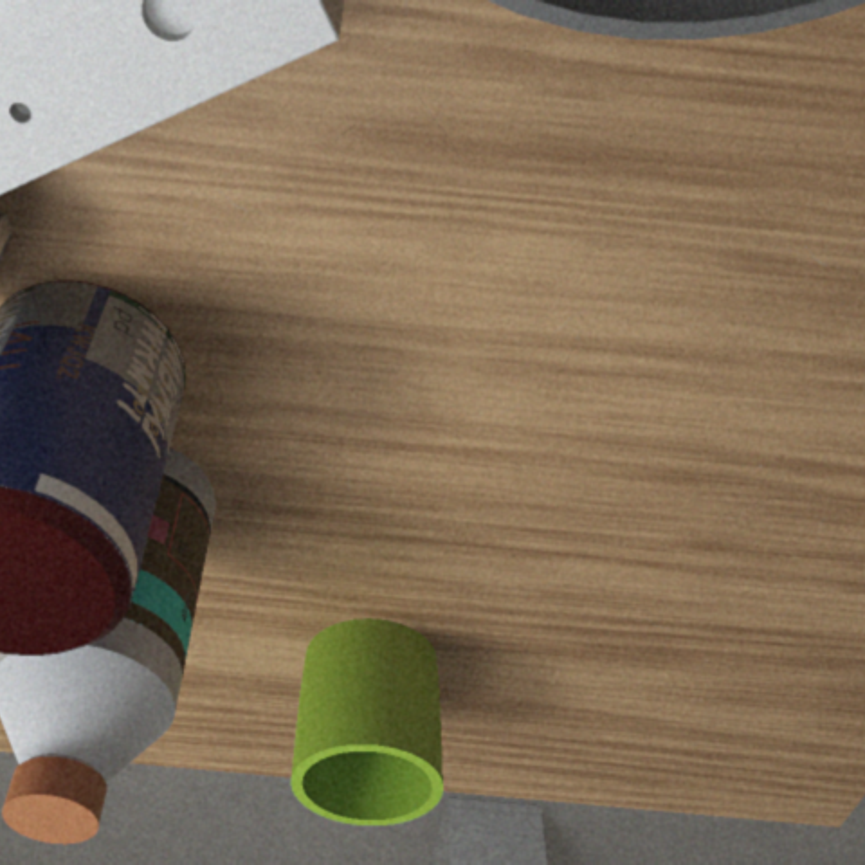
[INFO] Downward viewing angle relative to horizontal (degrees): 49
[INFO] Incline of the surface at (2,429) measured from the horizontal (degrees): 90
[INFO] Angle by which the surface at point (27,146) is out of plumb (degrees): 90
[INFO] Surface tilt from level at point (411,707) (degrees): 89
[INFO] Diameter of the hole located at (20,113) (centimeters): 0.6
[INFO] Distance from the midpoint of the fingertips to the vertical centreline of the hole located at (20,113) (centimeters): 10.7
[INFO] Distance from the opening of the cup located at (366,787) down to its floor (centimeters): 6.4
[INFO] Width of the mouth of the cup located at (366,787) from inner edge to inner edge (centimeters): 5.6
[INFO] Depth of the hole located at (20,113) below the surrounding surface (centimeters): 0.5
